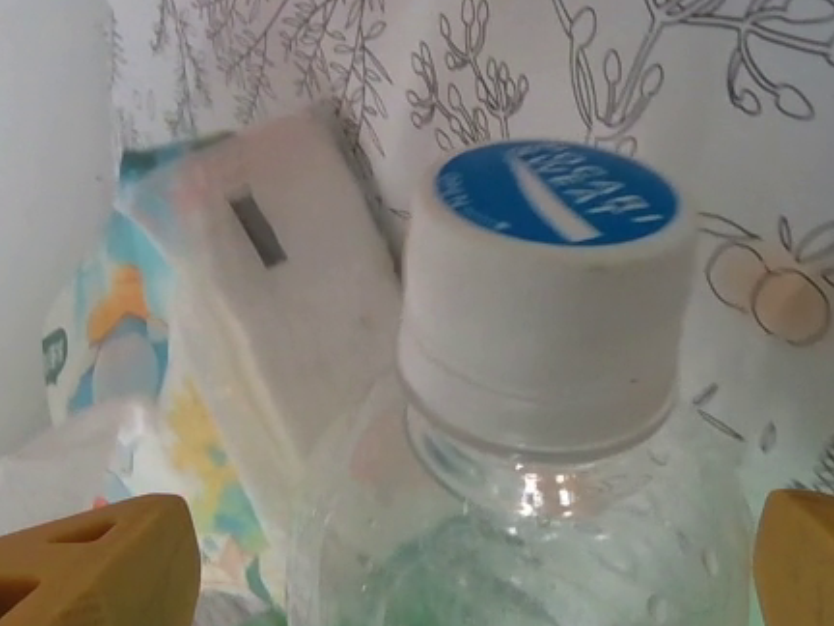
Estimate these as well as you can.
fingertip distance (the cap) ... 3.9cm
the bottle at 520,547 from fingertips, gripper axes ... right: 0.5cm, then down: 0.3cm, then forward: 0.1cm
